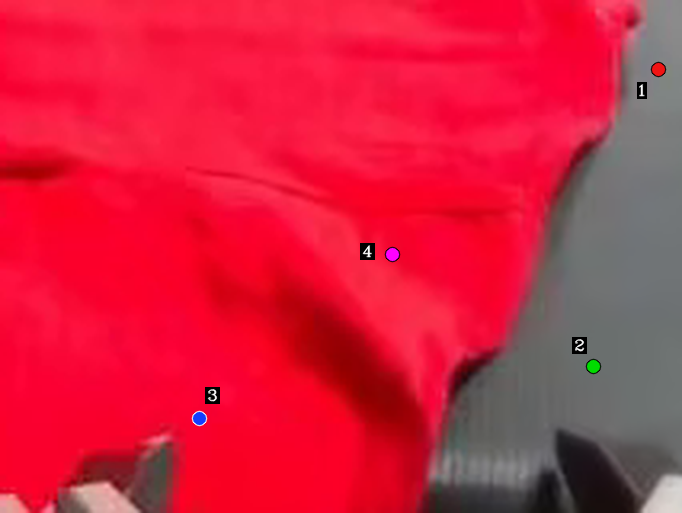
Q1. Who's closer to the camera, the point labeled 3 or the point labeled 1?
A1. The point labeled 3.

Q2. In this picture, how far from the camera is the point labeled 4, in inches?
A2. 11.0 in.

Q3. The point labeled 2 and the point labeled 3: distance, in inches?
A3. 3.9 in.

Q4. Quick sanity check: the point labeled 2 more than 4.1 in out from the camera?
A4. Yes.

